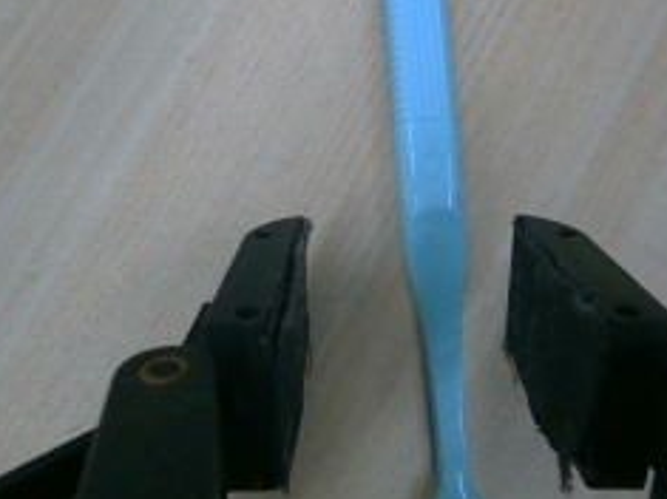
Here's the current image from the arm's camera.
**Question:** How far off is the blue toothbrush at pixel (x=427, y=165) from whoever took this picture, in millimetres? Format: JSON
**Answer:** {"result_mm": 118}

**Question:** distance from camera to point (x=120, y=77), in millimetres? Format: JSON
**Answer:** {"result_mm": 125}

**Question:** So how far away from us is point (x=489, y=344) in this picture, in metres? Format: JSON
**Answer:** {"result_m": 0.125}

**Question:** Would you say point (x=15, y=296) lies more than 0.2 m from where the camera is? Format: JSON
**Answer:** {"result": false}

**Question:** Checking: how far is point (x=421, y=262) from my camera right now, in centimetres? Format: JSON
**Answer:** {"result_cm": 12.0}

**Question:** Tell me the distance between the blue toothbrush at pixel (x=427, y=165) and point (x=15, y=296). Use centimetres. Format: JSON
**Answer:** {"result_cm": 8.5}

